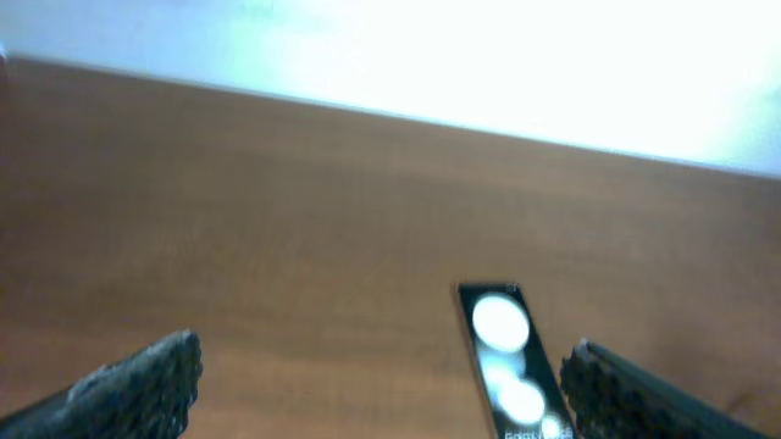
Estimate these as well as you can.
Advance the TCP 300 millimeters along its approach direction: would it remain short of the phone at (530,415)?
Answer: no
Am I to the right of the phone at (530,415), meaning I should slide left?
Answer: no
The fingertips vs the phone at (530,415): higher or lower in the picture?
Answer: higher
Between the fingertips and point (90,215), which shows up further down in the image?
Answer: the fingertips
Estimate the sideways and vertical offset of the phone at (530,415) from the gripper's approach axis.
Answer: right 116 millimeters; down 218 millimeters
